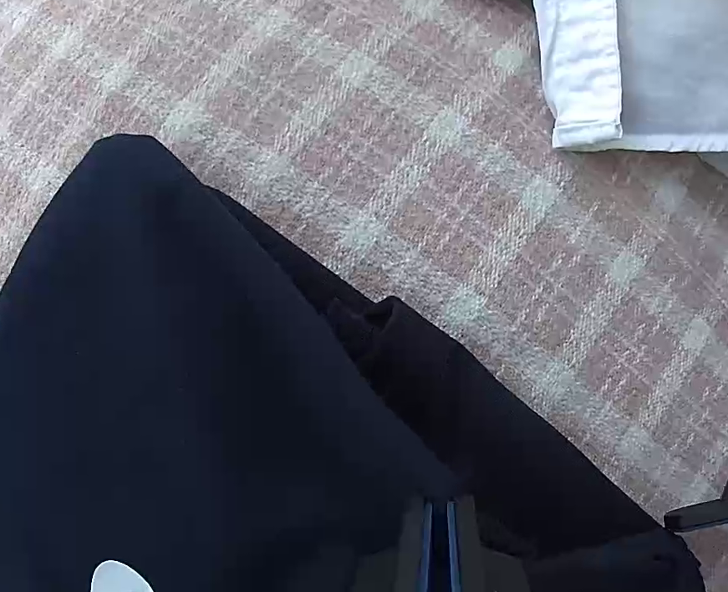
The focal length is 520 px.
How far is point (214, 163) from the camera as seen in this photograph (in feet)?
0.707

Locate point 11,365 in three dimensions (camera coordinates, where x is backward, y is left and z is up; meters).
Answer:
(-0.164, 0.138, -0.020)

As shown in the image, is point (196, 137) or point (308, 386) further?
point (196, 137)

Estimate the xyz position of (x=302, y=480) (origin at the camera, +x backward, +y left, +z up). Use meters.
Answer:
(-0.152, 0.020, -0.056)

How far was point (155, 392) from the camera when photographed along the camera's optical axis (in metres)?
0.159

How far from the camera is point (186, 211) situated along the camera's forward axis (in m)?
0.173

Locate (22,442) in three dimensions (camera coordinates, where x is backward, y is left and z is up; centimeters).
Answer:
(-15.9, 13.3, -4.8)

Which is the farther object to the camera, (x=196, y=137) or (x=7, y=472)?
(x=196, y=137)

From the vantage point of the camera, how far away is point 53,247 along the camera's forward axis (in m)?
0.171

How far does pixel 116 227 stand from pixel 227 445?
0.288ft

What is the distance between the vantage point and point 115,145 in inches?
7.16

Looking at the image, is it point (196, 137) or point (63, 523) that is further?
point (196, 137)

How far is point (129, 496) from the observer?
154 mm

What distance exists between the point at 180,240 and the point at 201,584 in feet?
0.377

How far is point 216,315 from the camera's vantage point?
0.164 meters

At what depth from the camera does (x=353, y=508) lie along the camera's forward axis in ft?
0.485

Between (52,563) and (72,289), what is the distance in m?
0.102

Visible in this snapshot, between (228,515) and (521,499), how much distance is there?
103 mm

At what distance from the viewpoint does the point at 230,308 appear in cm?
16.4
